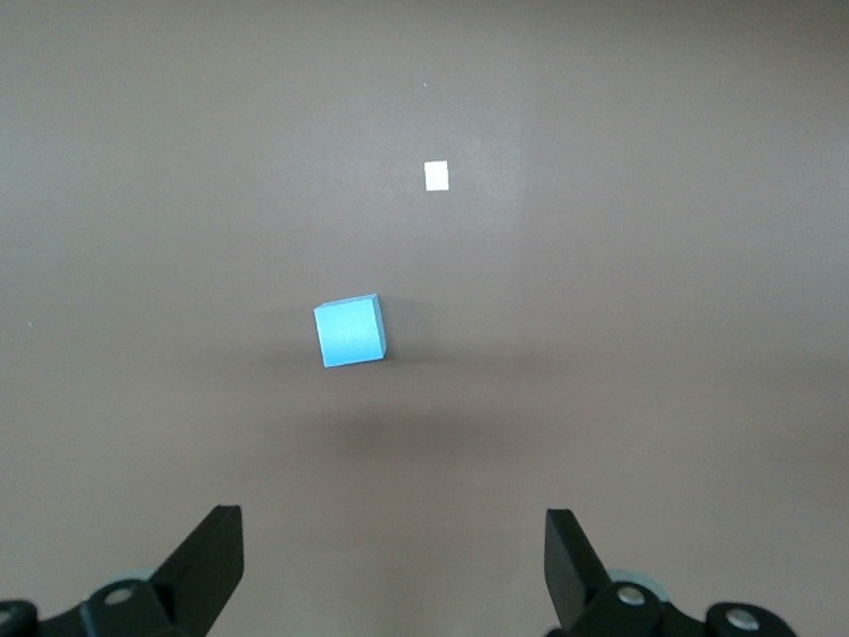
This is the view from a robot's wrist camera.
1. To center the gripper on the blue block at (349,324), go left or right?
left
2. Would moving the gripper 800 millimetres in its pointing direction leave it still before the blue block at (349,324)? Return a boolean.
false
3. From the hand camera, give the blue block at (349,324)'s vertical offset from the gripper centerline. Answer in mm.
up 30 millimetres
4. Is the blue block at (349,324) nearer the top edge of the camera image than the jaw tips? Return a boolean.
true
